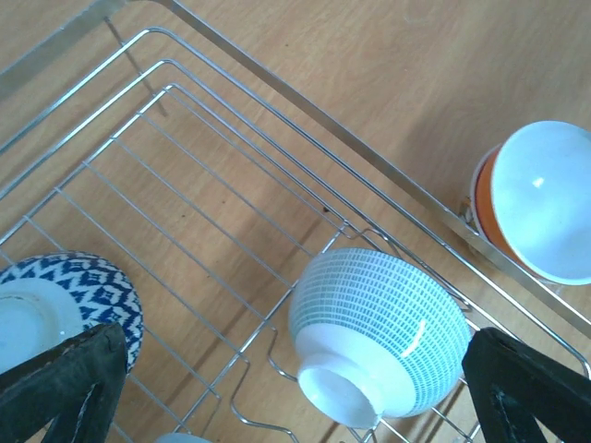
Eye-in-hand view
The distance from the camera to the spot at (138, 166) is 31.7 cm.
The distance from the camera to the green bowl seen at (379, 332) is 17.9 cm.
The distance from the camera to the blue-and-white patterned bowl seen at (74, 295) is 22.4 cm.
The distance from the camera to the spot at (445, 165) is 34.0 cm.
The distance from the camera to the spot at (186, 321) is 28.9 cm.
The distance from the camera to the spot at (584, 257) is 27.5 cm.
